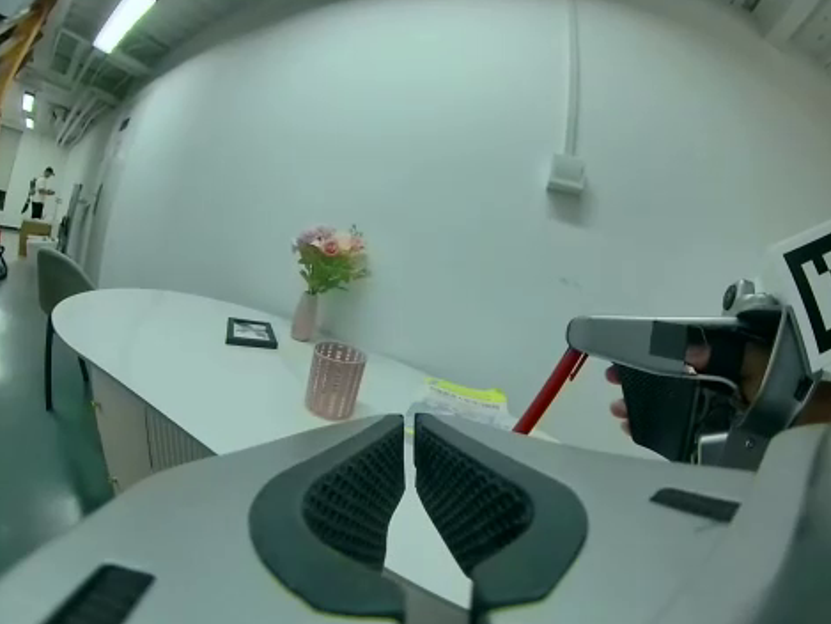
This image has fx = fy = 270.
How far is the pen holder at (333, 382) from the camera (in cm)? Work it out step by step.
True size ≈ 8.1 cm
Edges: (309, 375), (360, 388)
Size in the image = √((360 - 309)² + (388 - 375)²) = 53 px
Depth = focal length · true size / size in the image = 270 · 8.1 / 53 = 41.3 cm
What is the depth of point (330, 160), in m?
0.841
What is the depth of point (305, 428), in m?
0.342
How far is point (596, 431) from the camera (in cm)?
57.4
